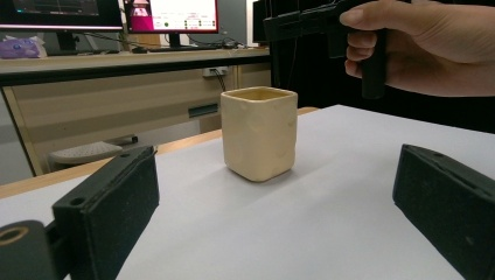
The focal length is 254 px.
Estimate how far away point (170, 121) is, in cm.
153.4
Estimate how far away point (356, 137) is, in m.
0.475
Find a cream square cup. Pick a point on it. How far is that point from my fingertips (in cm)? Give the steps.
Where the fingertips would meet: pixel (269, 156), depth ≈ 11.4 cm
Cream square cup: pixel (259, 133), depth ≈ 29.7 cm
Forward = object depth − fingertip depth = 29.7 − 11.4 = 18.3 cm
Right of the fingertips ≈ 0.4 cm
Down from the fingertips ≈ -1.5 cm
Distance = √(forward² + right² + down²) = √(18.3² + 0.4² + (-1.5)²) = 18.4 cm
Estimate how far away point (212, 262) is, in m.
0.211
